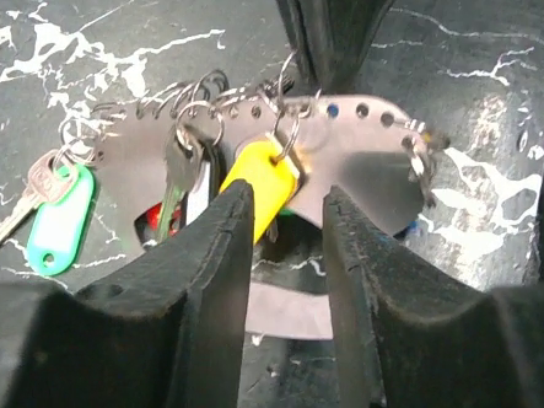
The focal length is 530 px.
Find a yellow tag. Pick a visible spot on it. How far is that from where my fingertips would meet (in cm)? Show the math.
Where the fingertips would meet: at (286, 191), depth: about 14.9 cm
Yellow tag: at (270, 177), depth: about 16.9 cm
Forward = object depth - fingertip depth = 16.9 - 14.9 = 2.0 cm
Right of the fingertips: about -0.5 cm
Down from the fingertips: about -0.2 cm
Straight-line distance = sqrt(forward^2 + right^2 + down^2) = sqrt(2.0^2 + (-0.5)^2 + (-0.2)^2) = 2.1 cm
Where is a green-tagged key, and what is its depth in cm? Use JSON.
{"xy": [60, 220], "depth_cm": 23.0}
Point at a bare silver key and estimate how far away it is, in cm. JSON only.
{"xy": [49, 187], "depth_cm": 23.6}
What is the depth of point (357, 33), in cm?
16.2
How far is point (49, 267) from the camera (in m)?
0.227
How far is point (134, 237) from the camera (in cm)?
21.5
